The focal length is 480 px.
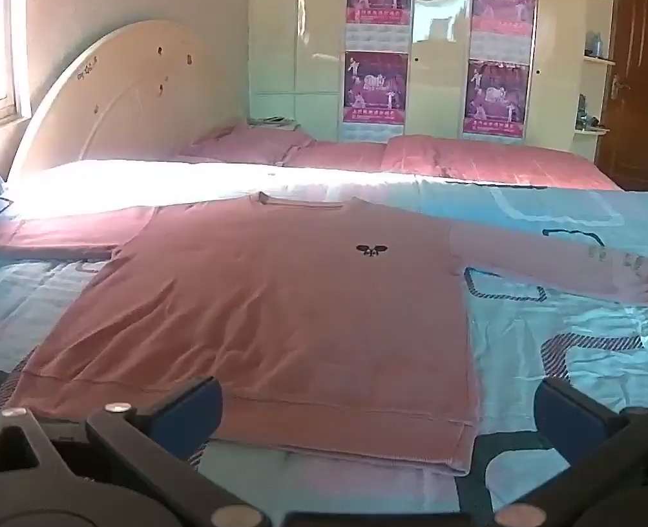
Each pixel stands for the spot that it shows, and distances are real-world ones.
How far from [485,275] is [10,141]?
1.226m

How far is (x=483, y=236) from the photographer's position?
2.211 feet

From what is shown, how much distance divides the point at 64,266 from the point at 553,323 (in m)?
0.651

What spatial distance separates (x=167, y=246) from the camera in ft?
2.222

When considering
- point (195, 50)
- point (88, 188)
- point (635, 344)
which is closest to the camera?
point (635, 344)

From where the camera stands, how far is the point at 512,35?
8.584 ft

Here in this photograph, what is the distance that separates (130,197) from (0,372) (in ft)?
1.882

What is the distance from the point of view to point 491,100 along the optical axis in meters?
2.813

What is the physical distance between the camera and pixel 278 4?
105.69 inches

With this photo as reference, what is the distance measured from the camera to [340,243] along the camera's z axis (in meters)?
0.678

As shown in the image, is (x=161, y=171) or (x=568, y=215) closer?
(x=568, y=215)

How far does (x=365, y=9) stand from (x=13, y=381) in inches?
112.54

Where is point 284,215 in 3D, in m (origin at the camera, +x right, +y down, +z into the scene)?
(-0.065, -0.077, 0.775)

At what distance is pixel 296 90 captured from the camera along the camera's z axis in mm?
2909

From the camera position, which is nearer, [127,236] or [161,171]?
[127,236]

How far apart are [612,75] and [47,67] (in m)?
3.467

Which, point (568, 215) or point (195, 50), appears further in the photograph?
point (195, 50)

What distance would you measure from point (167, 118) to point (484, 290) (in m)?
1.680

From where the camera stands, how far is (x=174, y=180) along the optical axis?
1.025 metres

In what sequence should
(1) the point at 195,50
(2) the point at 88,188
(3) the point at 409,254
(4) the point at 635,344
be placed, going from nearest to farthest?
(4) the point at 635,344 < (3) the point at 409,254 < (2) the point at 88,188 < (1) the point at 195,50

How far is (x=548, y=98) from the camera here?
2.758 meters

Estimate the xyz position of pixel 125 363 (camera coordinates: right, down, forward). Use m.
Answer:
(-0.196, 0.095, 0.435)

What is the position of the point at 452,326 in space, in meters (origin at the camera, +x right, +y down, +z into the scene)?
(0.133, 0.066, 0.486)
